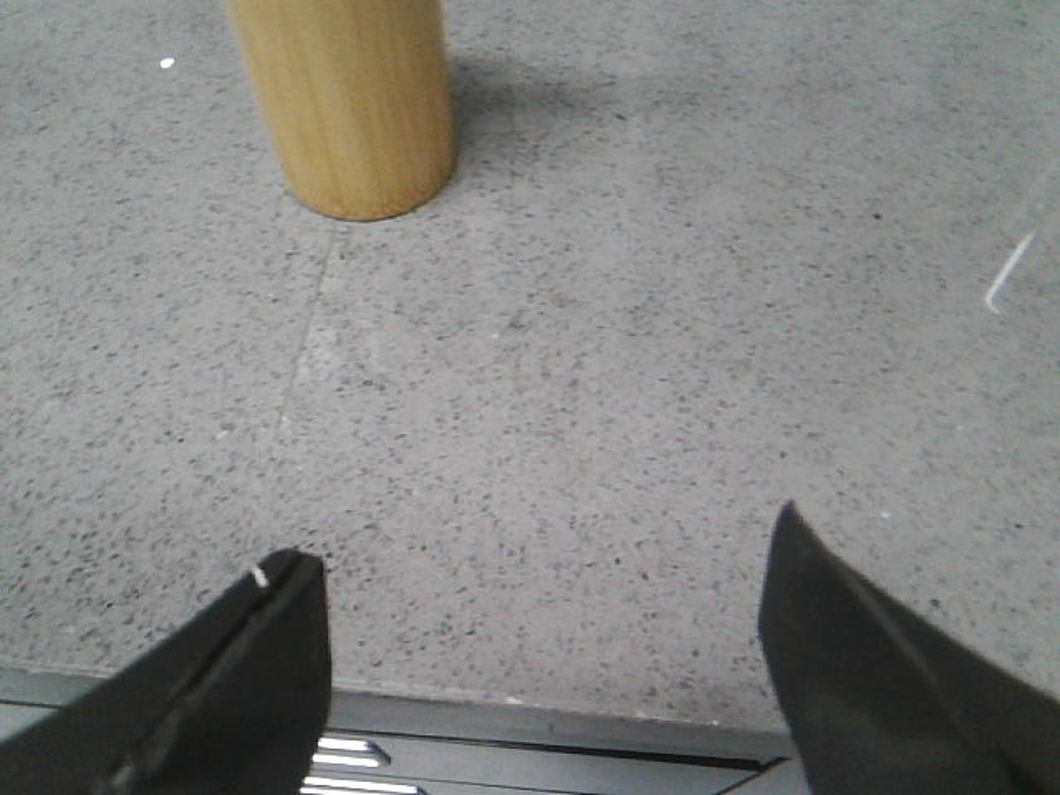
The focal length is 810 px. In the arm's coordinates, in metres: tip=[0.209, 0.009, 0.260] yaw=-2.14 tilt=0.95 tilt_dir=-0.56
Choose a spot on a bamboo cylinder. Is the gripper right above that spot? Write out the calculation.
Bamboo cylinder: at (348, 73)
Where the gripper would land: (557, 775)
Offset right in the image ≈ -0.067 m
Offset up in the image ≈ 0.220 m
Image right, in the arm's axes = (cos(yaw), sin(yaw)) = (cos(-2.14), sin(-2.14)) = (-0.539, -0.842)
Image up, in the arm's axes = (-sin(yaw), cos(yaw)) = (0.842, -0.539)
Move = offset right * image right + offset up * image up = -0.067 * (-0.539, -0.842) + 0.220 * (0.842, -0.539) = (0.221, -0.062) m
Target = tip + move = (0.209, 0.009) + (0.221, -0.062) = (0.430, -0.053) m
Distance to move = sqrt(0.221^2 + (-0.062)^2) = 0.230 m
Lined up (within 0.02 m)? 0.230 >= 0.02, so no
